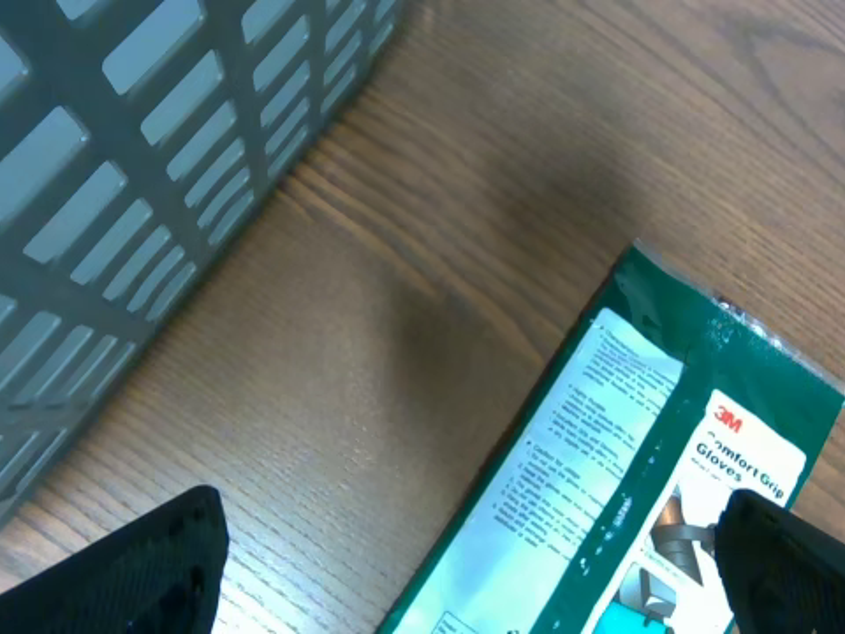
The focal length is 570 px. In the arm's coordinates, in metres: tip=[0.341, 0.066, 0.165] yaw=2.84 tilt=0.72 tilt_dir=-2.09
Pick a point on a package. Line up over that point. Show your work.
Package: at (682, 411)
Where the gripper would land: (391, 483)
Gap right in the picture ≈ 0.139 m
Gap up in the picture ≈ 0.035 m
Picture right, in the arm's axes = (cos(yaw), sin(yaw)) = (cos(2.84), sin(2.84)) = (-0.955, 0.297)
Picture up, in the arm's axes = (-sin(yaw), cos(yaw)) = (-0.297, -0.955)
Move = gap right × picture right + gap up × picture up = 0.139 × (-0.955, 0.297) + 0.035 × (-0.297, -0.955) = (-0.143, 0.008) m
Target = tip + move = (0.341, 0.066) + (-0.143, 0.008) = (0.198, 0.074) m
Length of the move = √((-0.143)² + 0.008²) = 0.143 m
Lined up to begin with (within 0.02 m)? 0.143 ≥ 0.02, so no
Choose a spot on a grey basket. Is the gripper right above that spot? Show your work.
Grey basket: at (115, 117)
Where the gripper would land: (391, 483)
Gap right in the picture ≈ -0.072 m
Gap up in the picture ≈ 0.078 m
Picture right, in the arm's axes = (cos(yaw), sin(yaw)) = (cos(2.84), sin(2.84)) = (-0.955, 0.297)
Picture up, in the arm's axes = (-sin(yaw), cos(yaw)) = (-0.297, -0.955)
Move = gap right × picture right + gap up × picture up = -0.072 × (-0.955, 0.297) + 0.078 × (-0.297, -0.955) = (0.046, -0.096) m
Target = tip + move = (0.341, 0.066) + (0.046, -0.096) = (0.387, -0.030) m
Length of the move = √(0.046² + (-0.096)²) = 0.106 m
Lined up (within 0.02 m)? 0.106 ≥ 0.02, so no
